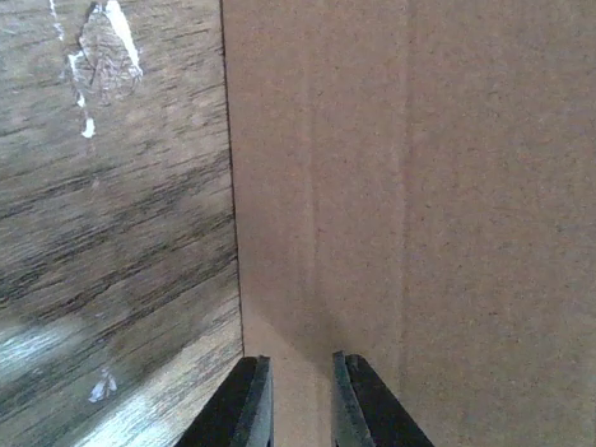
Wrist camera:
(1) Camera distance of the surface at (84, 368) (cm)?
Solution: 9.0 centimetres
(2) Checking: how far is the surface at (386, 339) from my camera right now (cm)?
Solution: 9.6 centimetres
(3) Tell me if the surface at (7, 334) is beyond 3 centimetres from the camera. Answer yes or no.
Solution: yes
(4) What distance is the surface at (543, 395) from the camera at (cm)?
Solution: 8.0 centimetres
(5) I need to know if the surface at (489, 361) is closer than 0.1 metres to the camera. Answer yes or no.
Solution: yes
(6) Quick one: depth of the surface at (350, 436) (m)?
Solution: 0.074 metres
